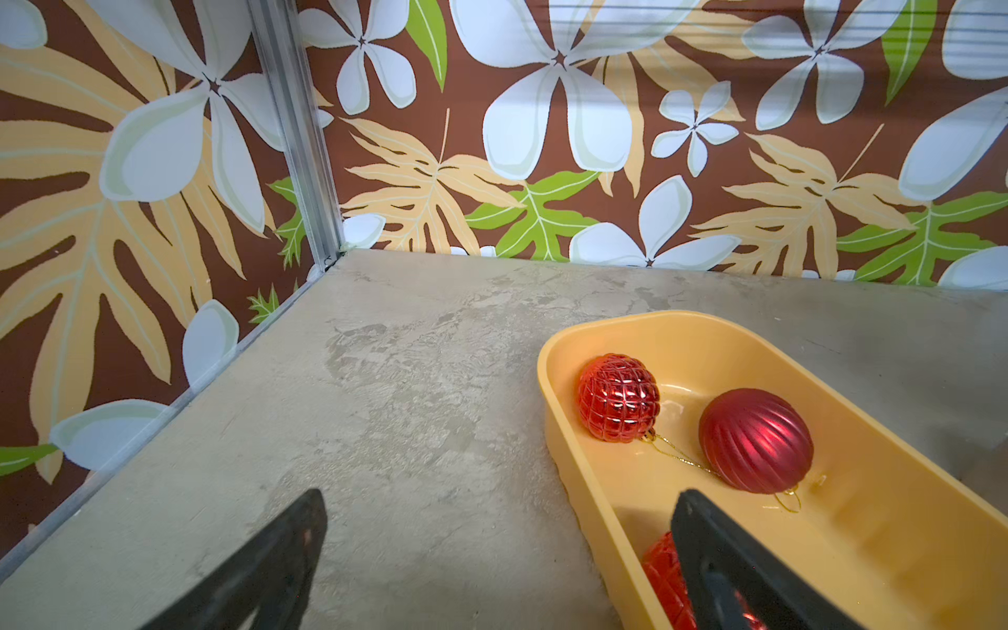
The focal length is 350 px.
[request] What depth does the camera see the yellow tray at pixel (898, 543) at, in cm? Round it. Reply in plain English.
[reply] The depth of the yellow tray at pixel (898, 543) is 18 cm.
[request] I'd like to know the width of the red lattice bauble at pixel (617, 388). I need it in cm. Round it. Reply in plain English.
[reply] The breadth of the red lattice bauble at pixel (617, 388) is about 5 cm.
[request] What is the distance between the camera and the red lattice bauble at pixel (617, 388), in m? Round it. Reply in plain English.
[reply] Looking through the camera, the red lattice bauble at pixel (617, 388) is about 0.23 m away.
